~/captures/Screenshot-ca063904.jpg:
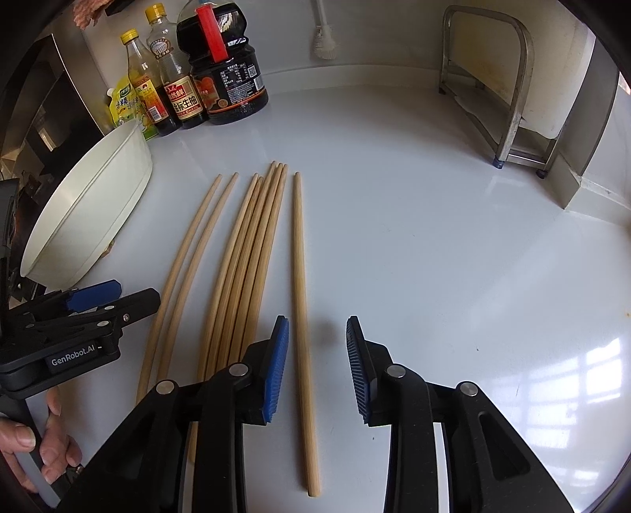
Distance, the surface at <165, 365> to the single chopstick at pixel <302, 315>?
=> Roughly 105 mm in a straight line.
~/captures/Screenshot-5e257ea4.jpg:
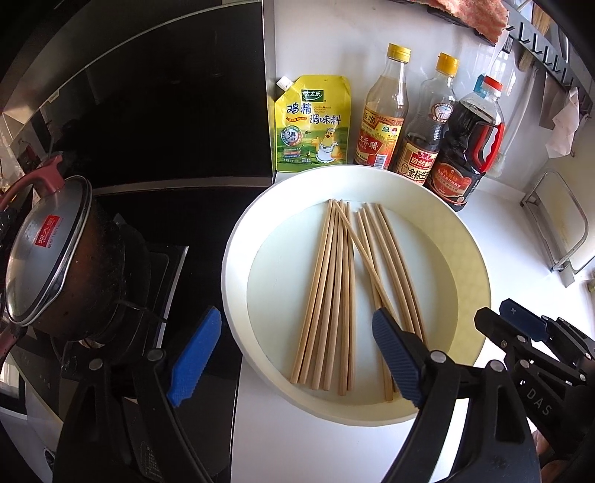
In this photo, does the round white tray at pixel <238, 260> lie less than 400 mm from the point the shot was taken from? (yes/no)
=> yes
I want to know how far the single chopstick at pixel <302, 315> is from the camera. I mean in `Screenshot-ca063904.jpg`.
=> Roughly 141 mm.
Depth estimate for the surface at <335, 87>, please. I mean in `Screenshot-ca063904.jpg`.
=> It's 316 mm away.
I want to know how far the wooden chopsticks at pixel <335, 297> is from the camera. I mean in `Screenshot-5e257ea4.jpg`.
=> Roughly 234 mm from the viewpoint.
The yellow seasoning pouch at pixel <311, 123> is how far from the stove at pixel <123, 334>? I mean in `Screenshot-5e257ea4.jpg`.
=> Roughly 407 mm.
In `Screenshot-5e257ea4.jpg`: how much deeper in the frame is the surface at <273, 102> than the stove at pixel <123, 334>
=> 97 mm, approximately.
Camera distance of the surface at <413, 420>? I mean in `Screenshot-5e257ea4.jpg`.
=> Approximately 176 mm.
